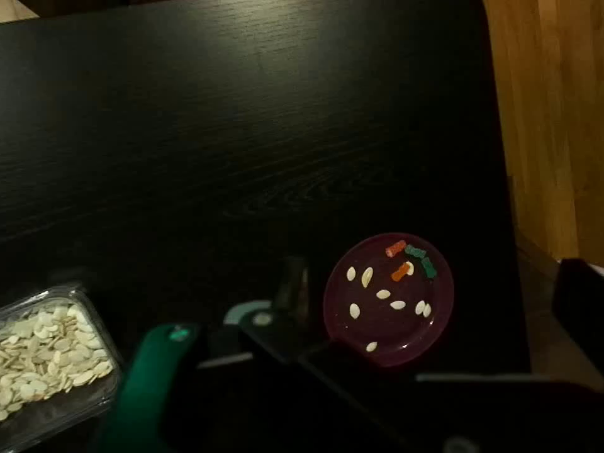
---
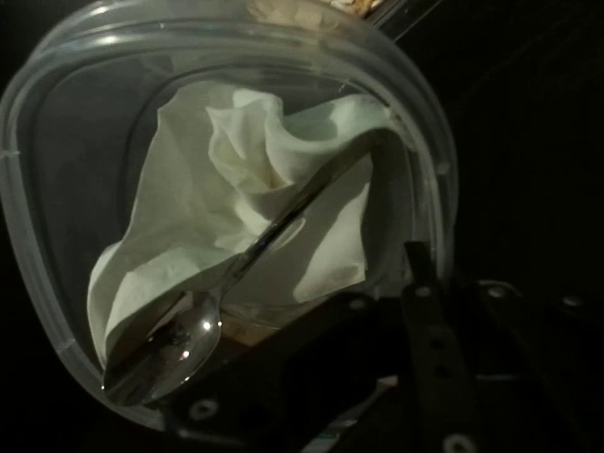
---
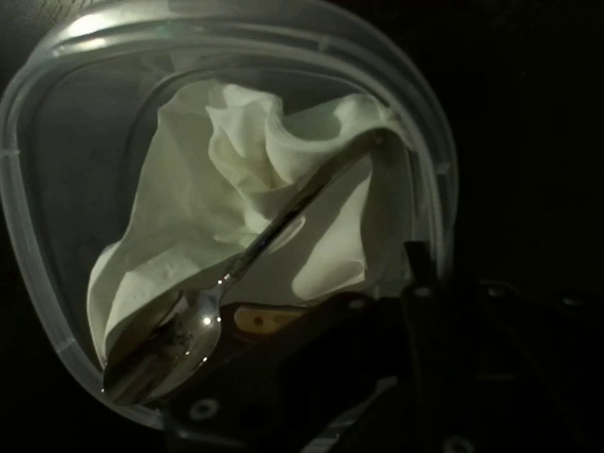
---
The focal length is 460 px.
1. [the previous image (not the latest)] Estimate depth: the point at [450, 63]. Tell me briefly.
Maybe 292 millimeters.
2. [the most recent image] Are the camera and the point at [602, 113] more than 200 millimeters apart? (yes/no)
Yes.
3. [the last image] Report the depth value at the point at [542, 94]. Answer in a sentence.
I'd say 256 millimeters.
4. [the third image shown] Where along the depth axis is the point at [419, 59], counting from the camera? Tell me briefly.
About 266 millimeters from the camera.
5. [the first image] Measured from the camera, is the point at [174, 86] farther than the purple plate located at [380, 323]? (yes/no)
No.
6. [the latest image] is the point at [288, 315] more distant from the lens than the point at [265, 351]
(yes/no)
Yes.
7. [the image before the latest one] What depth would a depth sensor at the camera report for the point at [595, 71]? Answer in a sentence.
The camera is 270 millimeters from the point at [595, 71].
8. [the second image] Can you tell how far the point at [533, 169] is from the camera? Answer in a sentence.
That's 303 millimeters.
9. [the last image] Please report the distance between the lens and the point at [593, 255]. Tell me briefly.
About 283 millimeters.
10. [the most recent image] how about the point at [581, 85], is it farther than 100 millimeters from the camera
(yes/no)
Yes.
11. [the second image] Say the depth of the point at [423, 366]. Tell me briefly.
Roughly 89 millimeters.
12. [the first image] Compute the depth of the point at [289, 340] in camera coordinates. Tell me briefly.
Roughly 108 millimeters.
